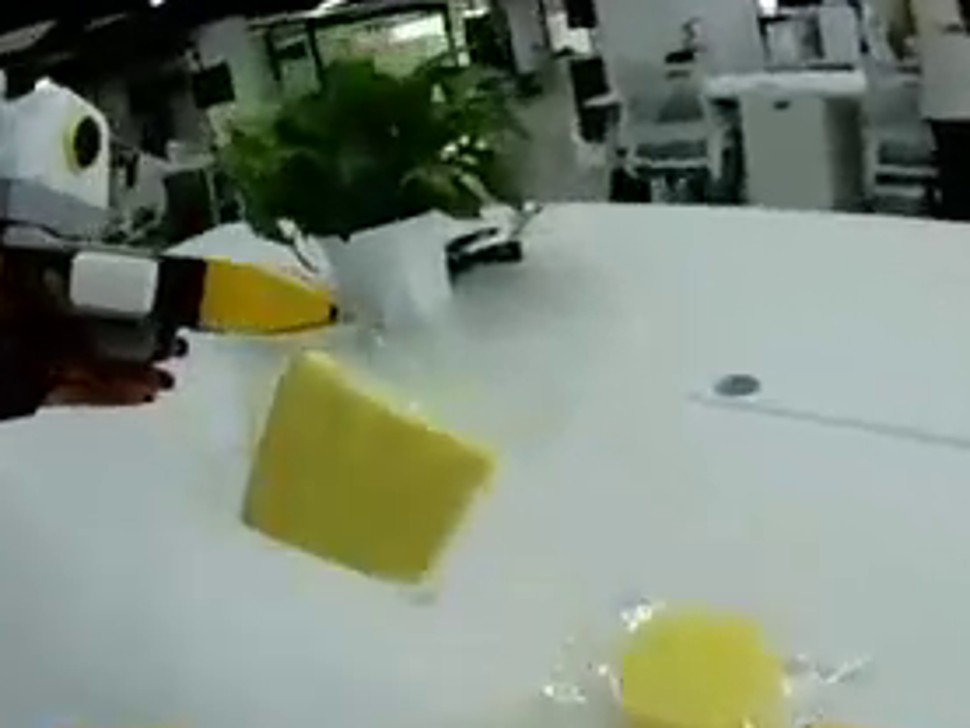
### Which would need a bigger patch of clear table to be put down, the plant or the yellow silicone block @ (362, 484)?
the plant

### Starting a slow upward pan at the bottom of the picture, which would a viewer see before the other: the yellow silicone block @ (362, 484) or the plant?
the yellow silicone block

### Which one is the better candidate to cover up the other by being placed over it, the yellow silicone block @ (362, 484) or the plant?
the plant

